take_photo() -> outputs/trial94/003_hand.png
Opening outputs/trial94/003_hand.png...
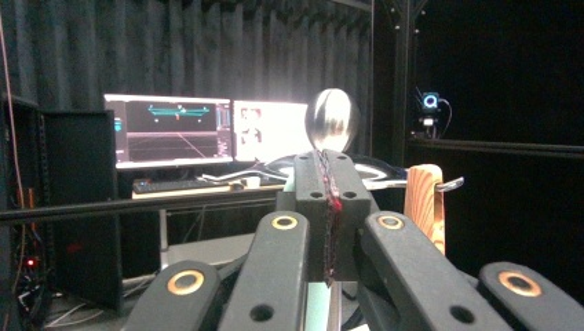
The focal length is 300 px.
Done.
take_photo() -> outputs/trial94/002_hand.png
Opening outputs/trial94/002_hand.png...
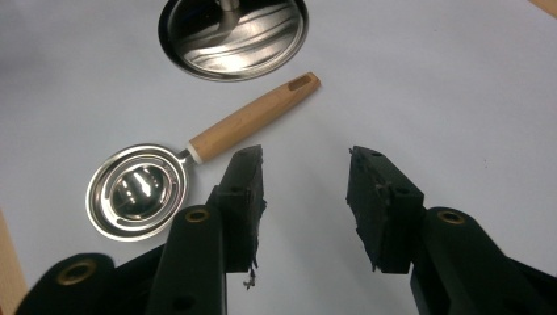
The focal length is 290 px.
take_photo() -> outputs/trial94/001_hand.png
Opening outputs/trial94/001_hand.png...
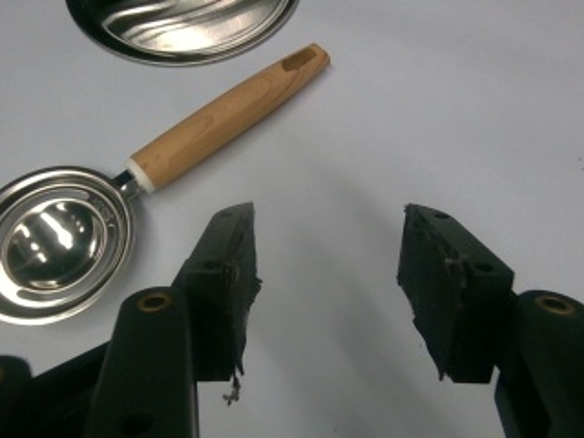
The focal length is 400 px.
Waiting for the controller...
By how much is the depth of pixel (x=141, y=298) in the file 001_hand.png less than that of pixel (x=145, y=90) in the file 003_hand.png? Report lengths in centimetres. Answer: 171 cm
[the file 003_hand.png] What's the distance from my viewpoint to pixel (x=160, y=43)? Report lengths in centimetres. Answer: 180 cm
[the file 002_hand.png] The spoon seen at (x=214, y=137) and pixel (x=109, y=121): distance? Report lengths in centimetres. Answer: 10 cm
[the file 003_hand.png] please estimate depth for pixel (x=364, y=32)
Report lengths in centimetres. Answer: 246 cm
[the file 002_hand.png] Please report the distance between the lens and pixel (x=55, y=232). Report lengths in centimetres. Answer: 21 cm
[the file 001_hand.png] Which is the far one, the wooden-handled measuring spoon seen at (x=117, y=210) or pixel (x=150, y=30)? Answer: Pixel (x=150, y=30)
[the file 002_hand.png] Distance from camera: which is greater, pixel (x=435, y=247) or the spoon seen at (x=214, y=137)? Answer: The spoon seen at (x=214, y=137)
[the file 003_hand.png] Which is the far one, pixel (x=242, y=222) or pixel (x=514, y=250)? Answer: Pixel (x=242, y=222)
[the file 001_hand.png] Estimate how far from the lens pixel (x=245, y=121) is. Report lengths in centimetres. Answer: 20 cm
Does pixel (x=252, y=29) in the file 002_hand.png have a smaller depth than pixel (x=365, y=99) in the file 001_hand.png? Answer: No
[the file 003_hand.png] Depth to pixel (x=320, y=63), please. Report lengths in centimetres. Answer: 229 cm
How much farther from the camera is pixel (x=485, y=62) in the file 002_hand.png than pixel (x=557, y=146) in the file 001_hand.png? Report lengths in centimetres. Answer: 5 cm
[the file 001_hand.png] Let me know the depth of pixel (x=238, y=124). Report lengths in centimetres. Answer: 20 cm
